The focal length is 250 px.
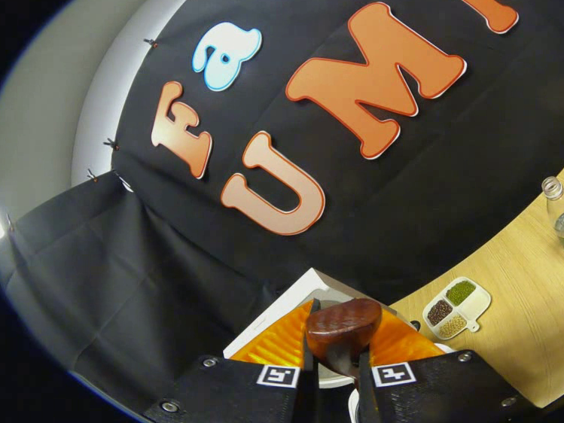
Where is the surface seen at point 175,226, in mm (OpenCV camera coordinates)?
(-466, 82, 976)

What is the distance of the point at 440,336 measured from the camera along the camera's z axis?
0.399 meters

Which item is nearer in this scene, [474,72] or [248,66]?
[474,72]

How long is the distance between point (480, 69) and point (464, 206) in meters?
0.416

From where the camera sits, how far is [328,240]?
0.737 m

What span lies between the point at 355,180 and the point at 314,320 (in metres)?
0.555

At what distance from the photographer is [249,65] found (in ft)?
1.785

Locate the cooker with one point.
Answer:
(269, 324)

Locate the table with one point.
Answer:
(548, 309)

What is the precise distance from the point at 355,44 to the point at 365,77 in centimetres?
10.3

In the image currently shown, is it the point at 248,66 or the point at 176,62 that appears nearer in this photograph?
the point at 248,66

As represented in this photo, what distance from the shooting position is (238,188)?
76.5cm

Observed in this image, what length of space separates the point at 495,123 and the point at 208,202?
938mm

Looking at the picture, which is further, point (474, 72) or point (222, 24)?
point (222, 24)

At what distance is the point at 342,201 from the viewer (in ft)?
2.120

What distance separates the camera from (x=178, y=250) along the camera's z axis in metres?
0.911

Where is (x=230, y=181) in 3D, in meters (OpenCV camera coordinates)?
(-0.166, -0.107, 0.761)

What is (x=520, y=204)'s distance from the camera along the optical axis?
426 mm

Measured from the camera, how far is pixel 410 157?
509mm
